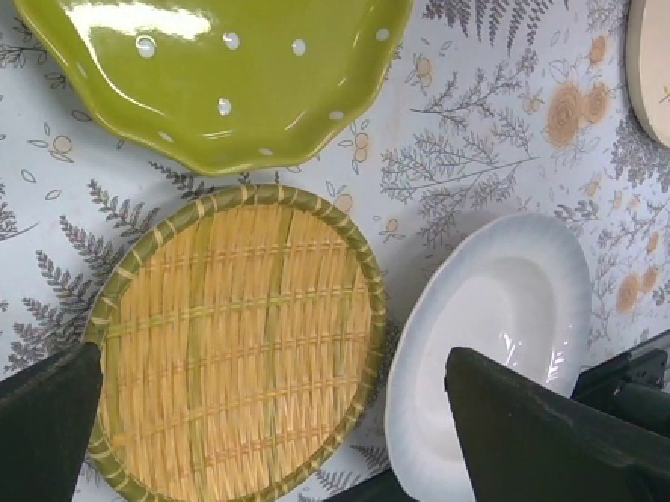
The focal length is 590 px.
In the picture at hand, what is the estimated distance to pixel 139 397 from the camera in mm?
267

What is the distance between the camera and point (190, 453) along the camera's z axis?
29.2 centimetres

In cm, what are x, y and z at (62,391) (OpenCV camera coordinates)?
(-5.8, 3.0, 11.9)

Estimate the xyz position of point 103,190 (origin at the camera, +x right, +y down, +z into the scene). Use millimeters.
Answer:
(-101, -26, 252)

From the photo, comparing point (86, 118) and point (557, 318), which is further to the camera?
point (557, 318)

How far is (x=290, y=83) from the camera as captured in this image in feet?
0.952

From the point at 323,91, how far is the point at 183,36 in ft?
0.254

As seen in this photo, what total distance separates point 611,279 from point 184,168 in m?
0.435

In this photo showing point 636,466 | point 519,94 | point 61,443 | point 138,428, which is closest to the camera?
point 636,466

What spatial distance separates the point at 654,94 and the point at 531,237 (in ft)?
0.694

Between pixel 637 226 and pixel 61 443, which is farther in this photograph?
pixel 637 226

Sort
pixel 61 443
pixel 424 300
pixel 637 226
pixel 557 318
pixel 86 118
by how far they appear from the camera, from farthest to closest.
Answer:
pixel 637 226 > pixel 557 318 > pixel 424 300 > pixel 86 118 > pixel 61 443

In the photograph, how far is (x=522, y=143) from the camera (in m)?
0.432

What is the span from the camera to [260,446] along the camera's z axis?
1.051 feet

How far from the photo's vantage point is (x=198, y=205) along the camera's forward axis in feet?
0.842

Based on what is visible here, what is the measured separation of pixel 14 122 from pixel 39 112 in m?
0.011

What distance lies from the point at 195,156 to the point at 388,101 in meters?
0.135

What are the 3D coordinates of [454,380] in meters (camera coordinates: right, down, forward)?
(0.029, 0.032, 0.145)

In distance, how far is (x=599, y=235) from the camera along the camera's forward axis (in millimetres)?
528

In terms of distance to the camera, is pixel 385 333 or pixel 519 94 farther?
pixel 519 94

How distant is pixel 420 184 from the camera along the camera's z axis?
37.6 cm

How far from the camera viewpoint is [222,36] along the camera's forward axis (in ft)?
0.864
